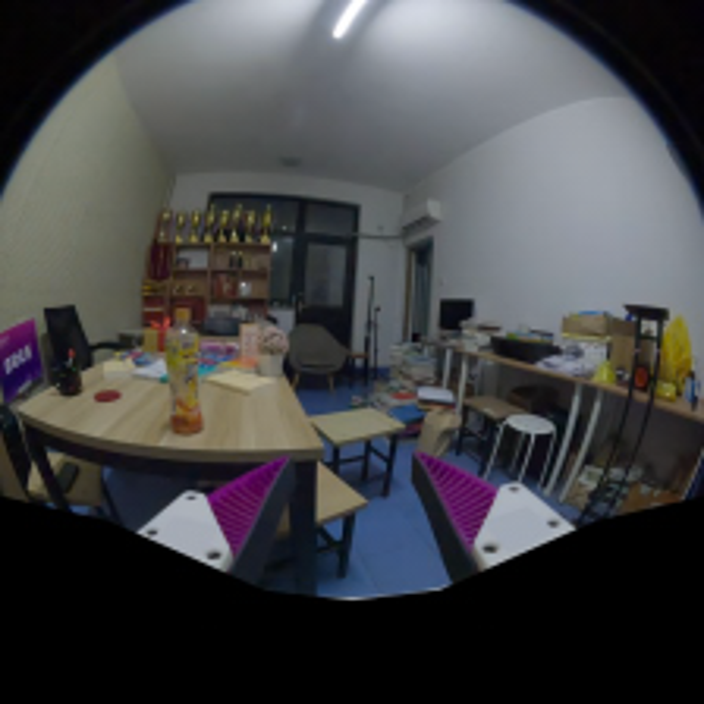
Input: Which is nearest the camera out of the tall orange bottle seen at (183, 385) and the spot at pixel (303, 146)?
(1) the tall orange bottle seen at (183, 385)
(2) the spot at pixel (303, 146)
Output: 1
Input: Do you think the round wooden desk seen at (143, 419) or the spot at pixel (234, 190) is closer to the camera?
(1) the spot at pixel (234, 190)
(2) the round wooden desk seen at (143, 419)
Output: 2
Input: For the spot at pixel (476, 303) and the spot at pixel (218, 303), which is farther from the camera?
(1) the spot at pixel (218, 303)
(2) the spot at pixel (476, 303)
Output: 1
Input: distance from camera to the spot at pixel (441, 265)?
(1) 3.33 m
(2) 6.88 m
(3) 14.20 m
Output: 1
